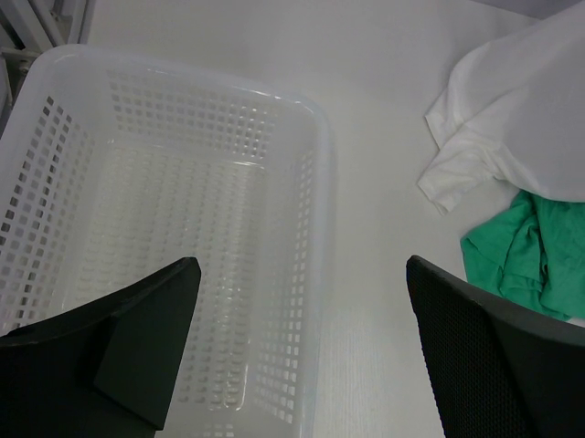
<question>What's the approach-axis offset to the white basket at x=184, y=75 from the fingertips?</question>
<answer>23.3 centimetres forward.</answer>
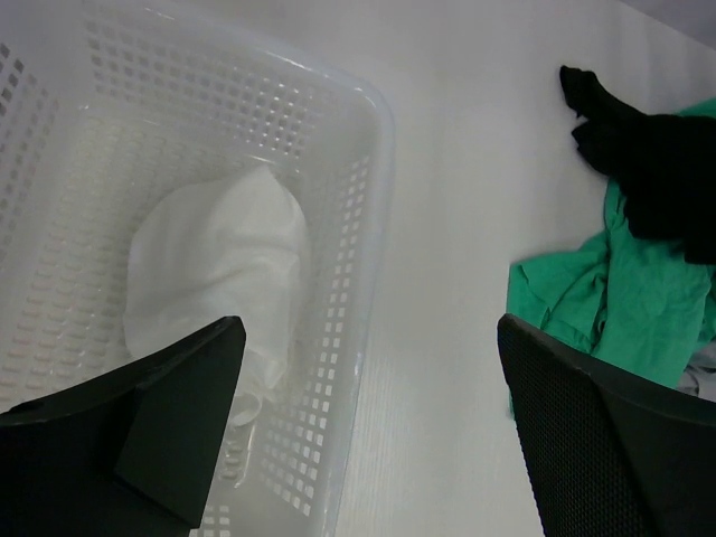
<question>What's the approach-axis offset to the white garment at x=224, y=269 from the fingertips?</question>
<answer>10.8 centimetres forward.</answer>
